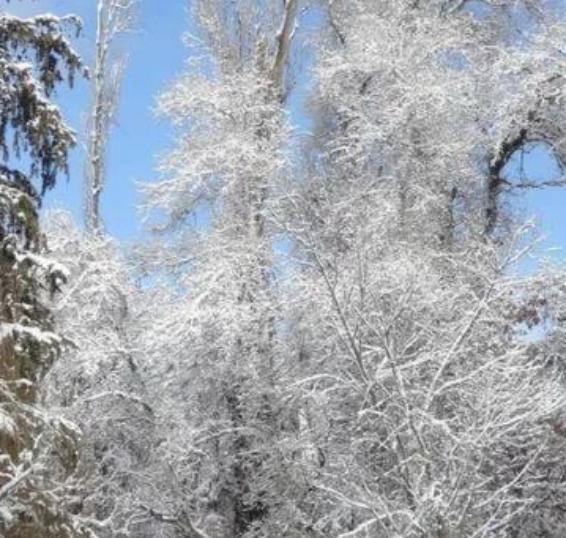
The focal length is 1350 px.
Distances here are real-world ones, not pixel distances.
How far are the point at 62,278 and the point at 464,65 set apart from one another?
19305 mm

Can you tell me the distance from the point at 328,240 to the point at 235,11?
876 cm

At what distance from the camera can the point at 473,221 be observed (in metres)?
38.9

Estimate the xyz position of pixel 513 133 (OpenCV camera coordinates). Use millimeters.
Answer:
(6362, -3758, 37782)

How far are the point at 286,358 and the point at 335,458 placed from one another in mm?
3304

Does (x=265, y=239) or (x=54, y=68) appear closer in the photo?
(x=54, y=68)

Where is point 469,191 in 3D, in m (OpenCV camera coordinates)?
(5.40, -2.25, 39.66)

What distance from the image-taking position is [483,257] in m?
37.2

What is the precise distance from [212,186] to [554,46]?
10.5 meters

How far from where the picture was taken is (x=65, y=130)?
2467 cm

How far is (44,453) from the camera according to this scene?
23.6 m

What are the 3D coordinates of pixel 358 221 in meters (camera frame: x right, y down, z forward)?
(2.08, -1.31, 37.45)

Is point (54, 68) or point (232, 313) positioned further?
point (232, 313)

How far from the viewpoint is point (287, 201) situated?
39173 millimetres

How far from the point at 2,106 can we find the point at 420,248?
52.7 ft

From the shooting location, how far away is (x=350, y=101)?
39.4 meters

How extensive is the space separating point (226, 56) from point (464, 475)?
1543 centimetres

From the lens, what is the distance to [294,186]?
40211 mm

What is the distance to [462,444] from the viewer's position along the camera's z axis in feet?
116

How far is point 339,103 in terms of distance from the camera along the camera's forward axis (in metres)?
39.7
